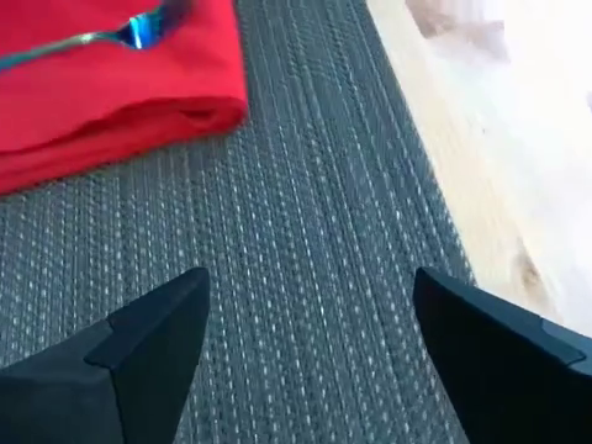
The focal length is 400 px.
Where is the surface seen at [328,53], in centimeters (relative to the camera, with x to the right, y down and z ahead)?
(2.0, -10.4, 24.9)

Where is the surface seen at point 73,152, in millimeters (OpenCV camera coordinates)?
(-120, -38, 213)

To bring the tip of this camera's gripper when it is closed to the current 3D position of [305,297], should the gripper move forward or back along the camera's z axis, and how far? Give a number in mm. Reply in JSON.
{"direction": "forward", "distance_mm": 74}

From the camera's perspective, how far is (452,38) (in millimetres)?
246

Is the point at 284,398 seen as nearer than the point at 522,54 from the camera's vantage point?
Yes

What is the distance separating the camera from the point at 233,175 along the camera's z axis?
21.6 centimetres

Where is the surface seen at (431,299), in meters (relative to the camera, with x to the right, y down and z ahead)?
(0.033, 0.019, 0.097)

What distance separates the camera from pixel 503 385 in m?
0.071

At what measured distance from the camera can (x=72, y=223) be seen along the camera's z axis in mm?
209

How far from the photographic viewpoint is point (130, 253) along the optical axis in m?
0.200

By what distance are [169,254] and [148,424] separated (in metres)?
0.135

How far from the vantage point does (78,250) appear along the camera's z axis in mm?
202

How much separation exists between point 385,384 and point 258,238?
8.7cm

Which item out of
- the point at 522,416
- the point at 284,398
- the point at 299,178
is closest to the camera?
the point at 522,416

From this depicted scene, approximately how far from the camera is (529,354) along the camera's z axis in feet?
0.212

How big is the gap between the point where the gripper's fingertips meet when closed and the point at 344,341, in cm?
7.4

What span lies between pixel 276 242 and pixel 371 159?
6.7cm

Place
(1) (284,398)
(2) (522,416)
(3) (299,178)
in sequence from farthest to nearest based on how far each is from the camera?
1. (3) (299,178)
2. (1) (284,398)
3. (2) (522,416)

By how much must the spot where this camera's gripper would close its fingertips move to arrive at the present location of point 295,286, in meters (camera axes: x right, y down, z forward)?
(-0.009, 0.011, 0.076)

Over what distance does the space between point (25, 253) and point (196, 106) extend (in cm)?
11.7

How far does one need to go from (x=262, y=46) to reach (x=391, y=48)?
0.081m

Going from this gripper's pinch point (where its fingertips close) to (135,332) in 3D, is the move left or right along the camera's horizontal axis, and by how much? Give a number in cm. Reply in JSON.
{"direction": "left", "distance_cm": 3.6}

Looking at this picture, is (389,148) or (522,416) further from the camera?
(389,148)

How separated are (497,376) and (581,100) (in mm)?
211

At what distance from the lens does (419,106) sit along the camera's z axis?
22.6cm

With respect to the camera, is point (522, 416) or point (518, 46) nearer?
point (522, 416)

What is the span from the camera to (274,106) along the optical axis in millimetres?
234
